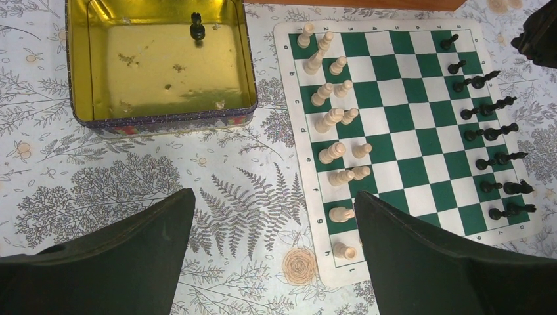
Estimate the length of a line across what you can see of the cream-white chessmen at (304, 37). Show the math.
Actual size: about 3.2 cm
Edges: (300, 47), (312, 23)
Size in pixels = sqrt((312 - 300)^2 + (47 - 23)^2) = 27 px
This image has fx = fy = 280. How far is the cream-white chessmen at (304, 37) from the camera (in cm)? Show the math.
Depth = focal length * actual size / size in pixels = 280 * 3.2 / 27 = 33.2 cm
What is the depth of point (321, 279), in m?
0.315
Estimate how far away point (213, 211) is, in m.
0.307
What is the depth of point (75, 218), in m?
0.278
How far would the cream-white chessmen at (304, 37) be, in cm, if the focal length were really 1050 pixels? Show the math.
Depth = focal length * actual size / size in pixels = 1050 * 3.2 / 27 = 124.4 cm
